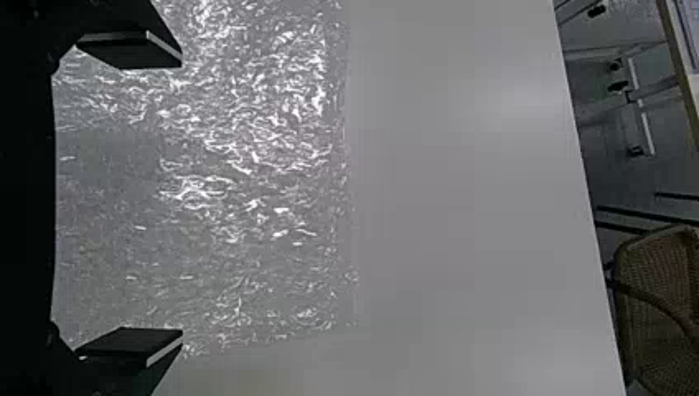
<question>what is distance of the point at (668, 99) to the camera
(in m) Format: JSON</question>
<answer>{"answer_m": 1.908}</answer>
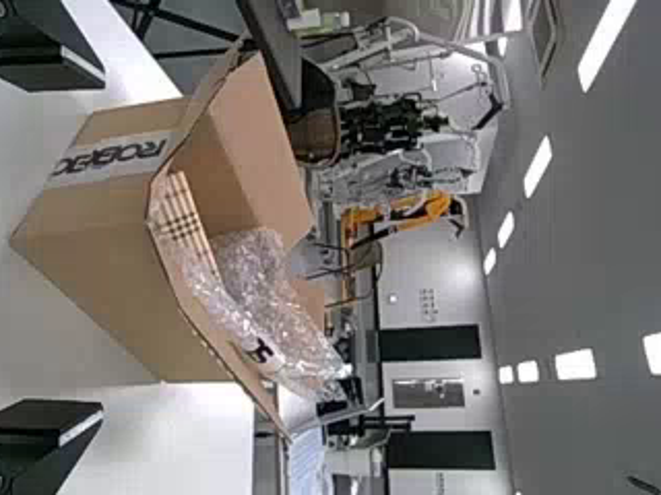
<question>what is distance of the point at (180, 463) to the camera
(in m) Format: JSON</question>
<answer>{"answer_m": 0.490}</answer>
